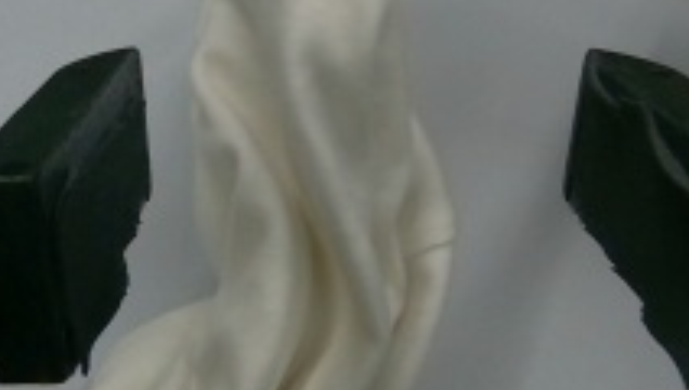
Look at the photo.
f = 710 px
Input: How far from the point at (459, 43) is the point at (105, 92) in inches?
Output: ~10.3 inches
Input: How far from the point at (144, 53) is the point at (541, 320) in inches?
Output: ~7.5 inches
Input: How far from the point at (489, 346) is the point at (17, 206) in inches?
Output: ~7.6 inches
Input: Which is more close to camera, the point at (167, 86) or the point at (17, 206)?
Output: the point at (17, 206)
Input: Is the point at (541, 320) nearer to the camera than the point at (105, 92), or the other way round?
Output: the point at (105, 92)
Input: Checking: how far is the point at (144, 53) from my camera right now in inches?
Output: ~11.8 inches
